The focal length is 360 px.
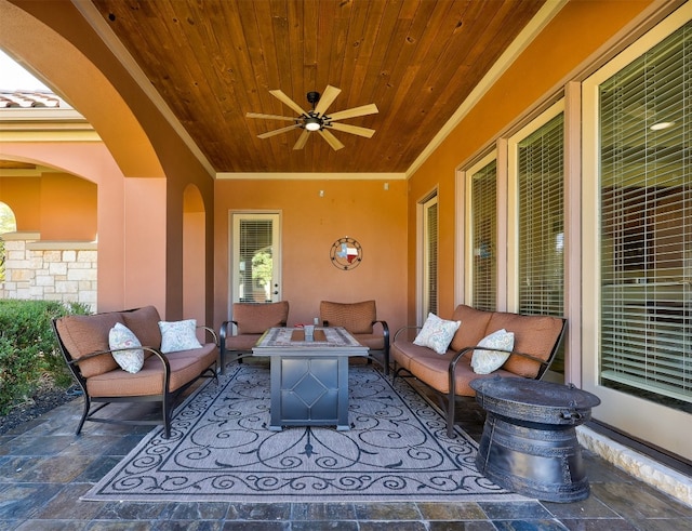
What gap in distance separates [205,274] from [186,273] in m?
0.32

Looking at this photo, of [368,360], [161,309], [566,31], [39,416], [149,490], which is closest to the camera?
[149,490]

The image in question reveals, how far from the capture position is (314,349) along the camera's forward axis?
108 inches

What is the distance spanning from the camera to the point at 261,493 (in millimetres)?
1865

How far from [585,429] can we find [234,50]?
383 centimetres

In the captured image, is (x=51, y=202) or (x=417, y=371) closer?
(x=417, y=371)

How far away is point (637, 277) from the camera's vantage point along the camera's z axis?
2.14 metres

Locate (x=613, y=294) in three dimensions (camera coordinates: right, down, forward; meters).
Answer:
(1.67, 0.18, 2.28)

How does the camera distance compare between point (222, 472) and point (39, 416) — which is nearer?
point (222, 472)

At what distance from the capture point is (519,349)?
2631 mm

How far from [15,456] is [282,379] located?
168cm

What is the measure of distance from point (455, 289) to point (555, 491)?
266 cm

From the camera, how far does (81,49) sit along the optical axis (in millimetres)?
2602

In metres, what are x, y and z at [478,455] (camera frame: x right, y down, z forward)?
(0.78, 1.12, 2.15)

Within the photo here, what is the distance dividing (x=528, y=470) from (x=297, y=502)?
46.2 inches

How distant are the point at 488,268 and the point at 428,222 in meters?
2.08

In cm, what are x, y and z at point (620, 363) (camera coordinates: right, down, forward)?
(167, 60, 222)

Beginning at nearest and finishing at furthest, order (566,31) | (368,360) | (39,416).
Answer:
(566,31)
(39,416)
(368,360)

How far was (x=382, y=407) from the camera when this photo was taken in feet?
10.6

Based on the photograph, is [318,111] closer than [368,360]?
Yes

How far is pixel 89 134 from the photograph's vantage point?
165 inches

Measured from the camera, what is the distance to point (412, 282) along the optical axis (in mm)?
6129

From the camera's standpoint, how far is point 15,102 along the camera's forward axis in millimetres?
4031
